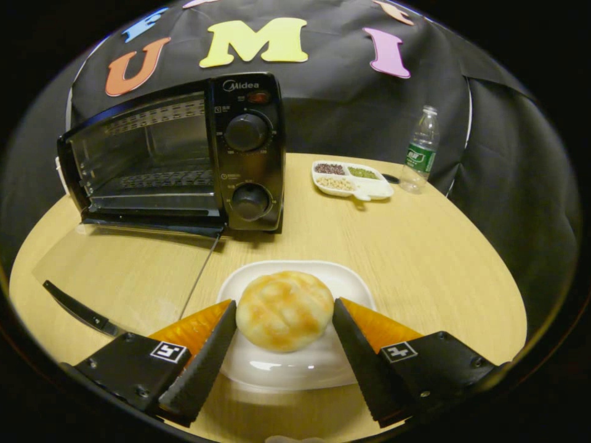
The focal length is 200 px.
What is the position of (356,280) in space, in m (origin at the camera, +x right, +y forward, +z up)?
(0.066, 0.196, -0.072)

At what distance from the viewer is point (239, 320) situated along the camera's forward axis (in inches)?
4.74

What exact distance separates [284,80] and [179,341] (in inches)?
26.42

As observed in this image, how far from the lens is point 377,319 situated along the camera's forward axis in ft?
0.353

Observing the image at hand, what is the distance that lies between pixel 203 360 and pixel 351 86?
2.375 feet

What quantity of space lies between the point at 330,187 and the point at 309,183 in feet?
0.188

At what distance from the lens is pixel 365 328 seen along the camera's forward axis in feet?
0.327

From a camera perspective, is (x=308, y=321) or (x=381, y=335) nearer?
(x=381, y=335)

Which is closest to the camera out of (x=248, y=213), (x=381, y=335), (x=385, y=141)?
(x=381, y=335)

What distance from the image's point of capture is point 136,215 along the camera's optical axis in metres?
0.207

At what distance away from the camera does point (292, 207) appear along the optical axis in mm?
313

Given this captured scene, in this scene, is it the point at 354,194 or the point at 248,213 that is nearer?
the point at 248,213

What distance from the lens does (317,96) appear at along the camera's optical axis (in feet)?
1.586

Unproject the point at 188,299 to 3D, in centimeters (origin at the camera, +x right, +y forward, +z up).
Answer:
(-10.9, 16.5, -9.1)

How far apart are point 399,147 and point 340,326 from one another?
0.706 meters

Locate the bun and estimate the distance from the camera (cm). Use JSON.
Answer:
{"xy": [284, 309], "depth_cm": 11.9}

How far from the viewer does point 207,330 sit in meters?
0.095

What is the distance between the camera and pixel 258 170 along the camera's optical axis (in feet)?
0.595
